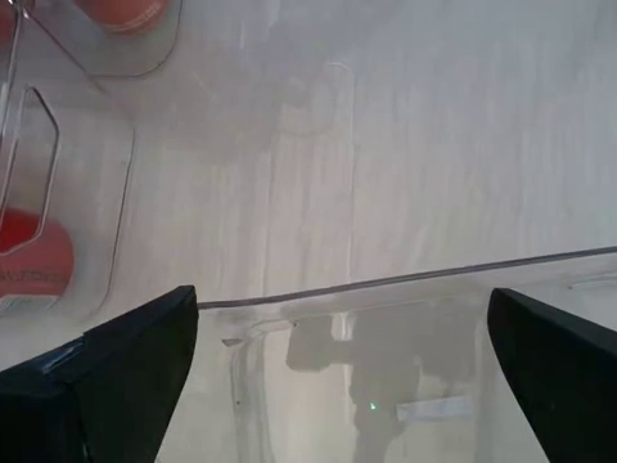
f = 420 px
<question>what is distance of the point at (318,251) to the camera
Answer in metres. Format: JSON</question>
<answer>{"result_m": 0.242}</answer>
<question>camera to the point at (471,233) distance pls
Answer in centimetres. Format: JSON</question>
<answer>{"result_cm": 23.1}</answer>
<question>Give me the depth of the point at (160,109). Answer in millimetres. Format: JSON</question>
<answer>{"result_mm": 275}</answer>
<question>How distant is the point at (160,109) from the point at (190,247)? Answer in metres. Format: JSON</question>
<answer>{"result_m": 0.097}</answer>
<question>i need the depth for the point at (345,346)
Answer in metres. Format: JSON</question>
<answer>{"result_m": 0.231}</answer>
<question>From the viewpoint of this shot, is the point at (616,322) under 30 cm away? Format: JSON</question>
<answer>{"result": true}</answer>
